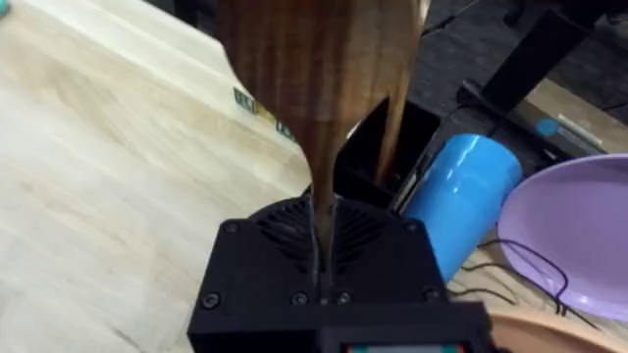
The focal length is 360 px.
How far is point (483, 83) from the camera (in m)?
1.696
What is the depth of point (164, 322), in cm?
30.8
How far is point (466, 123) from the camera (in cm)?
157.2
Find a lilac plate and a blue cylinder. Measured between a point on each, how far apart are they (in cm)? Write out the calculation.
Lilac plate: pixel (574, 235), depth ≈ 31.8 cm
Blue cylinder: pixel (461, 200), depth ≈ 30.0 cm
Gap across the image ≈ 11.3 cm
Depth gap = 31.8 - 30.0 = 1.8 cm
Distance = √(gap across the image² + depth gap²) = √(11.3² + 1.8²) = 11.4 cm
